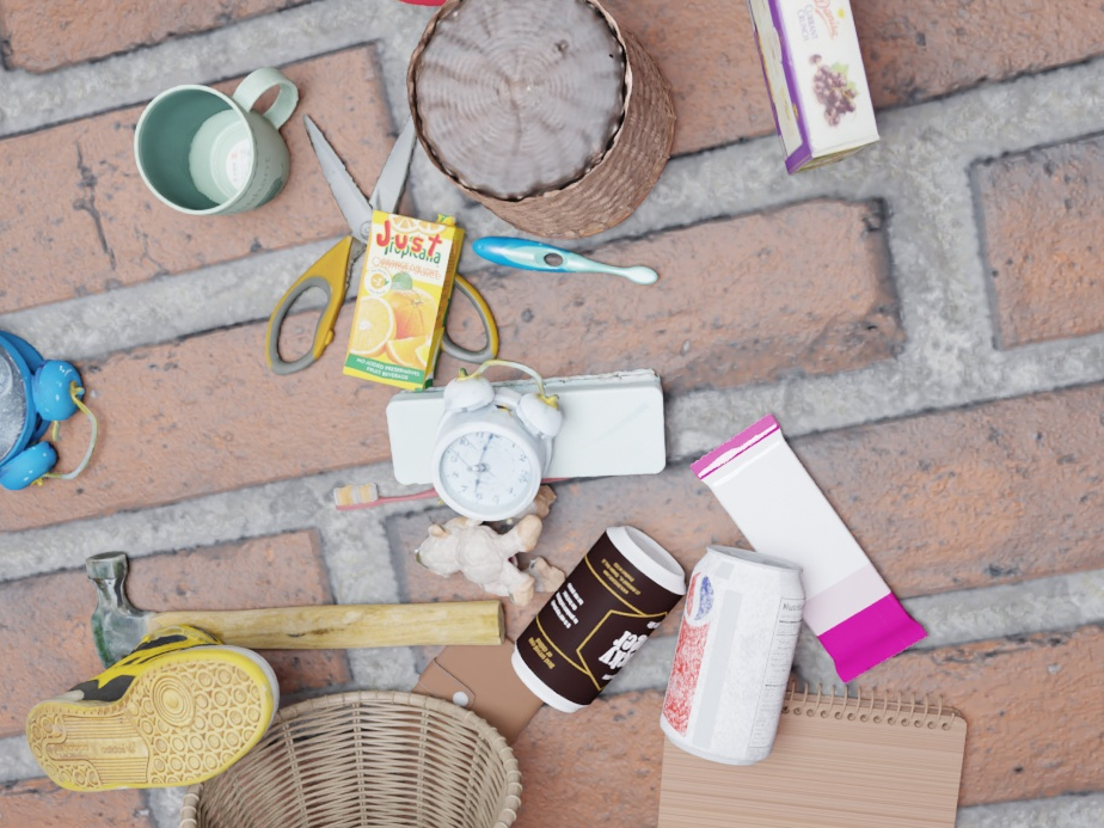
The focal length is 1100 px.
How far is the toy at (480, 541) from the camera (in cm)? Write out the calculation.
Edges: (415, 553), (551, 505)
True span ≈ 10.6 cm
Span in pixels = √((551 − 415)² + (553 − 505)²) = 144 px
Depth = focal length × true span / span in pixels = 1100 × 10.6 / 144 = 81.0 cm
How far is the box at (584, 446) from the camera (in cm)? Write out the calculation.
Edges: (389, 443), (665, 418)
True span ≈ 20.0 cm
Span in pixels = √((665 − 389)² + (443 − 418)²) = 277 px
Depth = focal length × true span / span in pixels = 1100 × 20.0 / 277 = 79.4 cm
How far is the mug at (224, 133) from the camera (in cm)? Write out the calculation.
Edges: (133, 146), (288, 148)
True span ≈ 10.7 cm
Span in pixels = √((288 − 133)² + (148 − 146)²) = 155 px
Depth = focal length × true span / span in pixels = 1100 × 10.7 / 155 = 75.9 cm
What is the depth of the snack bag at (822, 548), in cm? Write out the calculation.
Edges: (731, 438), (887, 659)
True span ≈ 19.5 cm
Span in pixels = √((887 − 731)² + (659 − 438)²) = 271 px
Depth = focal length × true span / span in pixels = 1100 × 19.5 / 271 = 79.2 cm
